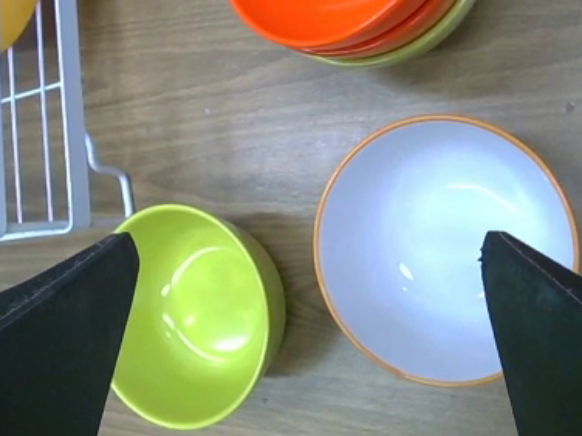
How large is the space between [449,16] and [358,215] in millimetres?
99

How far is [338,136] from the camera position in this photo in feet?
1.07

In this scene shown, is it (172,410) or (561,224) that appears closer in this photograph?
(561,224)

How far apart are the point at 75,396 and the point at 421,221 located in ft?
0.68

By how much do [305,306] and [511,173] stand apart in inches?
5.33

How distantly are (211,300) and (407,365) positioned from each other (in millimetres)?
139

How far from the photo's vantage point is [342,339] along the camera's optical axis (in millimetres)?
329

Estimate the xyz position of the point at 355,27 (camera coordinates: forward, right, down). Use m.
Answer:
(0.209, 0.023, -0.068)

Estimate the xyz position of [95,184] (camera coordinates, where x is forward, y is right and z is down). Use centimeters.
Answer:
(40.8, -12.8, -2.2)

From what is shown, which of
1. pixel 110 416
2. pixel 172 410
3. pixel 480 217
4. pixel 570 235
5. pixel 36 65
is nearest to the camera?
pixel 570 235

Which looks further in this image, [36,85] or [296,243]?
[36,85]

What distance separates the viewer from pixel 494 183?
0.28 metres

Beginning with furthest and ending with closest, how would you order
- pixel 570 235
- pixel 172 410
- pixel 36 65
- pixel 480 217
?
pixel 36 65 → pixel 172 410 → pixel 480 217 → pixel 570 235

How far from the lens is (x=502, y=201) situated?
27.9 cm

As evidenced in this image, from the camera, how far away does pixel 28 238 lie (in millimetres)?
439

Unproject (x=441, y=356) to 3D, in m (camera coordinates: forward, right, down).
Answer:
(0.263, 0.065, 0.059)

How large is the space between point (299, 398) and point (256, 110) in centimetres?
16.3

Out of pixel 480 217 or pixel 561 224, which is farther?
pixel 480 217

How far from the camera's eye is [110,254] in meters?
0.14

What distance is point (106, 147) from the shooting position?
1.325 feet

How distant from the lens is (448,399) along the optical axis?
304mm

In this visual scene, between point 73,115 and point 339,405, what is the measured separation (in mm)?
219

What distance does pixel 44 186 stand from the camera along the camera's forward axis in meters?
0.43
